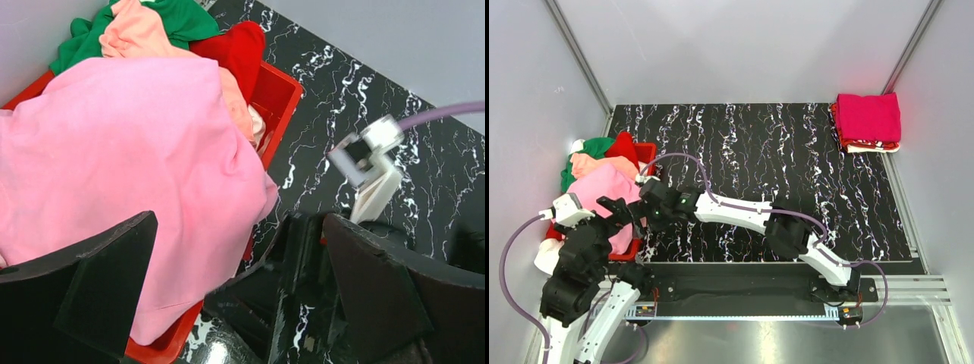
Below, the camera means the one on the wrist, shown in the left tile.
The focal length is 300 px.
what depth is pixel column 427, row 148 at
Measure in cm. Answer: 63.8 centimeters or so.
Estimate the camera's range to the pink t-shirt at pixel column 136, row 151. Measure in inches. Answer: 11.1 inches or so.
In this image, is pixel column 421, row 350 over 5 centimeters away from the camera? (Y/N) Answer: Y
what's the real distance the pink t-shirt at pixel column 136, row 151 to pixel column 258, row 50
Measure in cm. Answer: Close to 27.4 centimeters.
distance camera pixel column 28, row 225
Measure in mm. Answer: It's 272 millimeters away.
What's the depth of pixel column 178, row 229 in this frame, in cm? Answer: It's 28.4 centimeters away.
